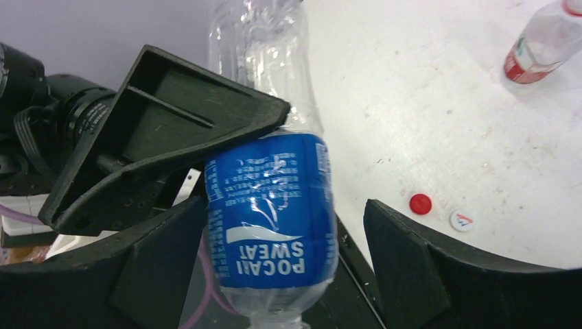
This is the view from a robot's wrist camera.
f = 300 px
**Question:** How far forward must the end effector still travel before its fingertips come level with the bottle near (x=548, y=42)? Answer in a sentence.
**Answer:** The forward distance from the fingertips along the gripper's pointing direction to the bottle near (x=548, y=42) is 23.7 cm.

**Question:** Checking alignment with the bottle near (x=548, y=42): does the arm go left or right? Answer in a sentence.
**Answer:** Relative to the gripper, the bottle near (x=548, y=42) is on the right.

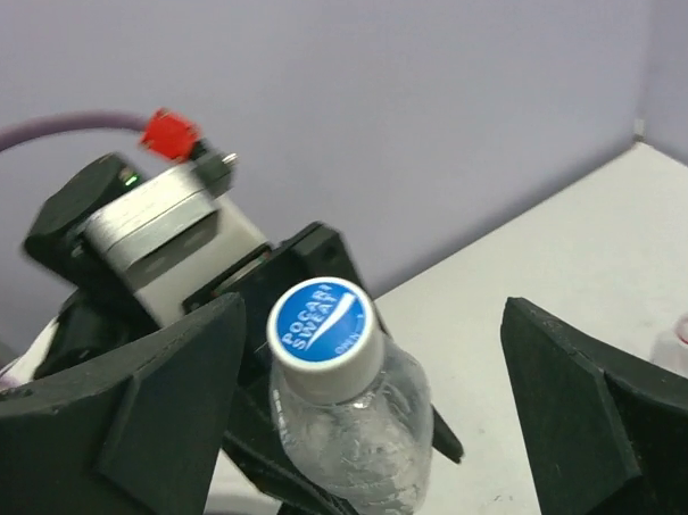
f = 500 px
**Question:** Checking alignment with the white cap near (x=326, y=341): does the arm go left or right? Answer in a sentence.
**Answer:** Relative to the gripper, the white cap near (x=326, y=341) is on the left.

